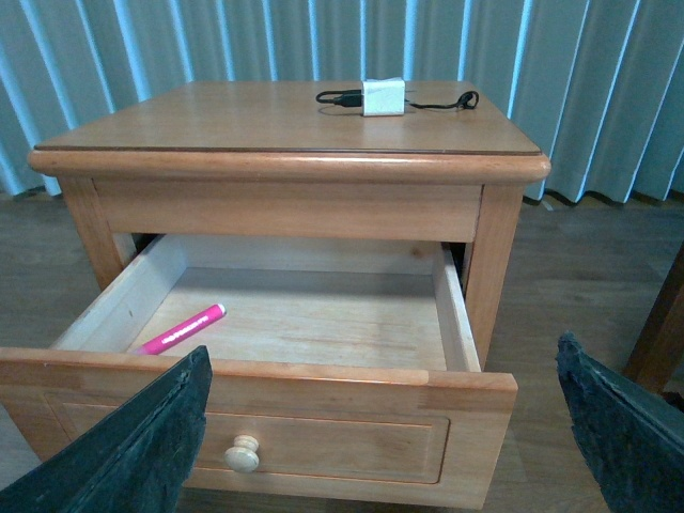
The pink marker located at <183, 328> is at a depth of 0.46 meters.
The distance from the camera to the pulled-out wooden drawer located at <322, 378> comes out to 0.27 meters.
Of the pair the surface at <615, 300> and the surface at <581, 143>, the one farther out is the surface at <581, 143>.
As the crow flies, the surface at <335, 418> to the pulled-out wooden drawer located at <322, 378> is 0.04 meters.
From the lens, the surface at <585, 387> is about 0.09 meters away.
The surface at <335, 418> appears at a camera distance of 0.29 meters.
Relative to the camera, the surface at <330, 419> sits at a depth of 0.29 meters.
